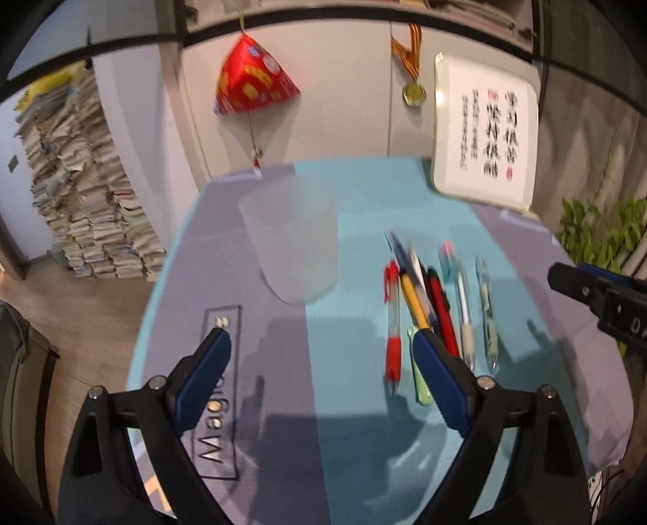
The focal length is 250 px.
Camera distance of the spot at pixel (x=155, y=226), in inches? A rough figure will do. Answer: approx. 27 in
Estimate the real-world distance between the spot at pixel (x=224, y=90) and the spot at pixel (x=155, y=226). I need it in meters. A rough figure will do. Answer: approx. 0.54 m
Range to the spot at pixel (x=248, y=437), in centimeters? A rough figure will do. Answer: approx. 14 cm
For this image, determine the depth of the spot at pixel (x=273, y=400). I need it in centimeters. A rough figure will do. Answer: approx. 17 cm
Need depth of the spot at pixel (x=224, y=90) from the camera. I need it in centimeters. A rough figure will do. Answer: approx. 37 cm
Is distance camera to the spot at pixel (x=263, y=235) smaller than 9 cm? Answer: no
